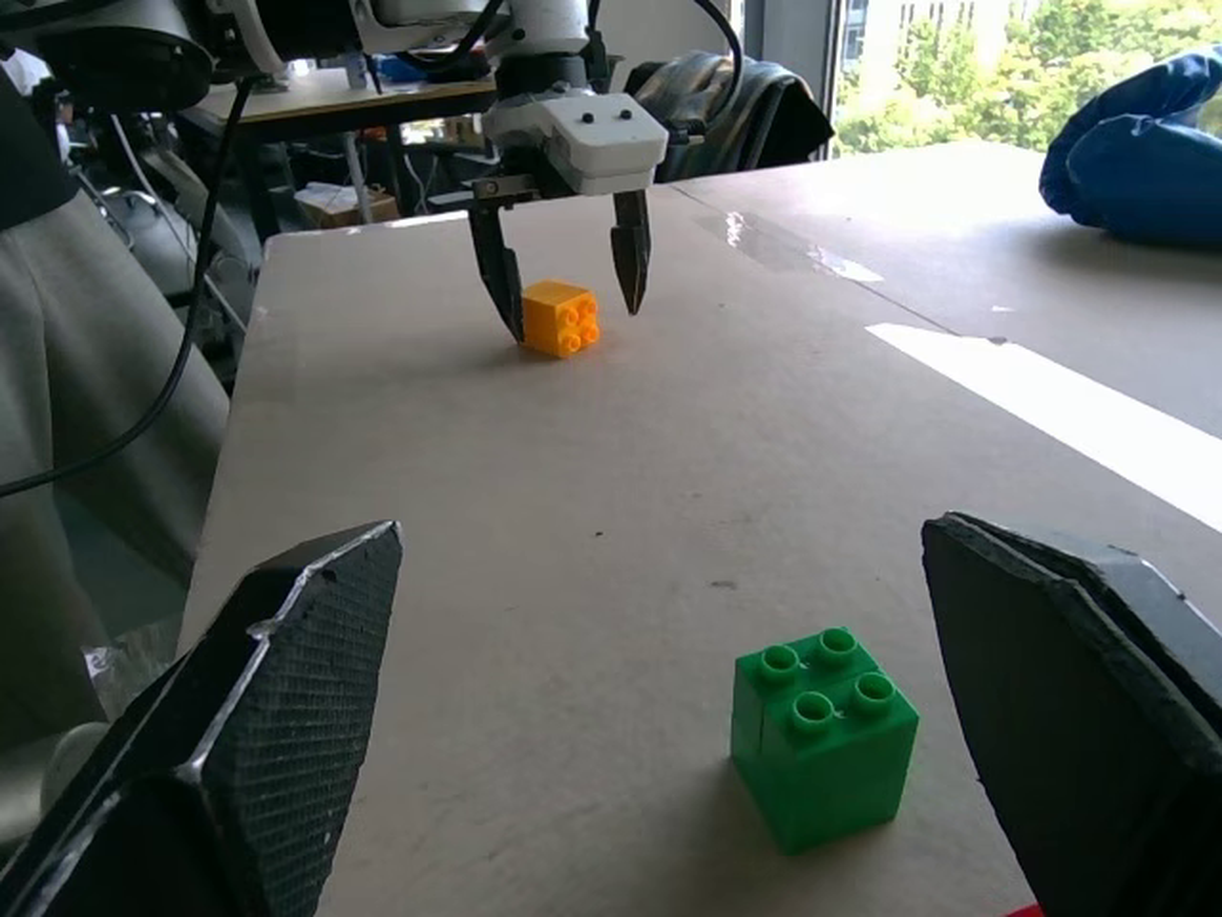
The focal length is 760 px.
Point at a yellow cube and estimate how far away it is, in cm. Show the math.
Position in the image: (564, 318)
Edges: (560, 281), (560, 358)
Apparent size = 358 - 281 = 77 px
Actual size ≈ 4.4 cm
Distance from the camera = focal length × actual size / apparent size = 760 × 4.4 / 77 = 43.4 cm
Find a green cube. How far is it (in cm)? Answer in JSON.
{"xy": [821, 734], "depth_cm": 16.3}
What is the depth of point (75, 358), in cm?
69.8
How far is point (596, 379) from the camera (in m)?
0.396
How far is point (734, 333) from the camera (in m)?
0.438
